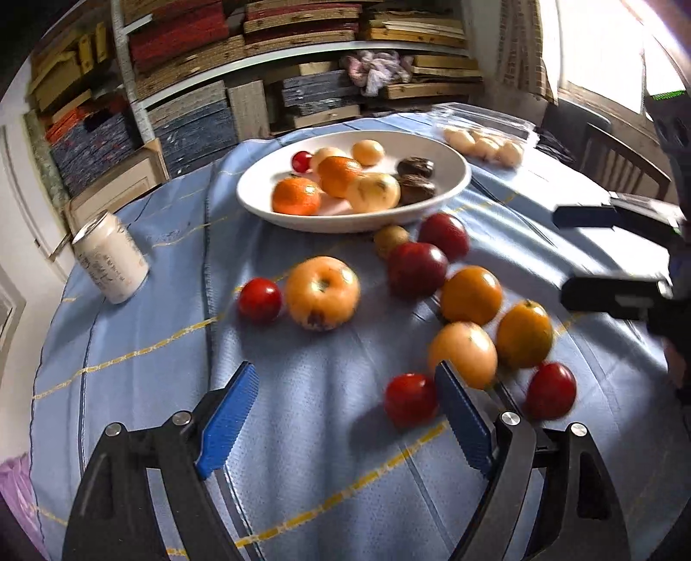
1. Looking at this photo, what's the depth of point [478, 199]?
Point [478, 199] lies at roughly 25.7 centimeters from the camera.
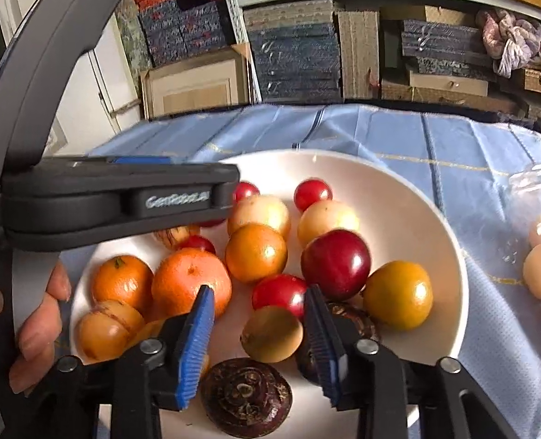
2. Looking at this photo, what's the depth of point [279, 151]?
Point [279, 151] lies at roughly 26.1 centimeters from the camera.
